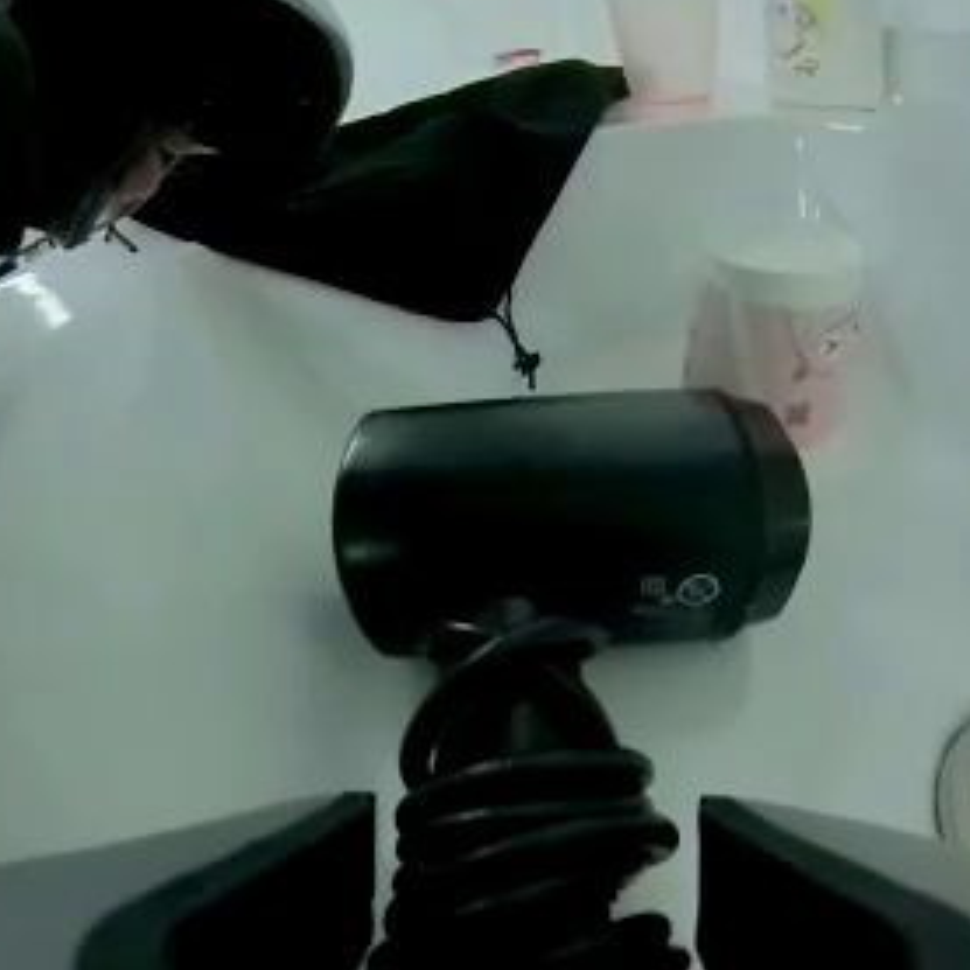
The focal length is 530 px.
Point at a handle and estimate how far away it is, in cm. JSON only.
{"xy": [516, 856], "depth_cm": 8.2}
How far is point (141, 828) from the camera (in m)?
0.142
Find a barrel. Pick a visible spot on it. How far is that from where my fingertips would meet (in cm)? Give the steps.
Where the fingertips would meet: pixel (481, 790), depth ≈ 10.7 cm
Barrel: pixel (572, 520), depth ≈ 12.6 cm
Ahead = object depth − fingertip depth = 12.6 − 10.7 = 1.9 cm
Right of the fingertips ≈ 2.1 cm
Down from the fingertips ≈ -5.8 cm
Straight-line distance = √(ahead² + right² + down²) = √(1.9² + 2.1² + (-5.8)²) = 6.5 cm
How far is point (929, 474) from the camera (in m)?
0.166
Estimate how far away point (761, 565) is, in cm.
12.9
